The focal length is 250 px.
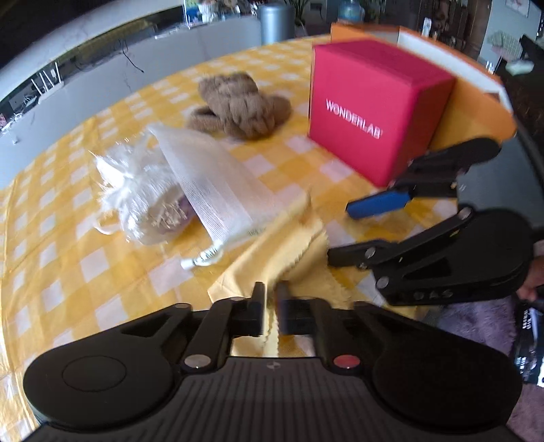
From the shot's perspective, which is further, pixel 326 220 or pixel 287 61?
pixel 287 61

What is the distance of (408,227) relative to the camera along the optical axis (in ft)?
0.689

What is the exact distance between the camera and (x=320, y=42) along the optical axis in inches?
21.13

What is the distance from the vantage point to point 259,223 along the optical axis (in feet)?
0.574

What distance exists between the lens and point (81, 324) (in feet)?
0.524

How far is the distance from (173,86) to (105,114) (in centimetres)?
13.5

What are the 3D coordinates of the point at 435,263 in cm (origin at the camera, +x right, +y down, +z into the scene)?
(7.9, 1.7, 10.5)

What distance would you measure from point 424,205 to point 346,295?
0.131 metres

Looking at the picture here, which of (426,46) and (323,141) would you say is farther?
(426,46)

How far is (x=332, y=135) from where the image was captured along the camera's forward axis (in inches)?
9.82

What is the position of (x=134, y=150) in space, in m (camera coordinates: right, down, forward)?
(-0.120, -0.067, 0.190)

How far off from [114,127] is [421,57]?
432 millimetres

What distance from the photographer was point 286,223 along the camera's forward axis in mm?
156

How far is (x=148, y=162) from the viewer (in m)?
0.183

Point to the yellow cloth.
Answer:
[289, 245]

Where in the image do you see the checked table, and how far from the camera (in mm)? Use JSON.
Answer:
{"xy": [68, 238], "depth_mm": 209}

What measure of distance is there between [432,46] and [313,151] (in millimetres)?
364

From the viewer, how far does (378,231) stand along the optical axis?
0.209 meters
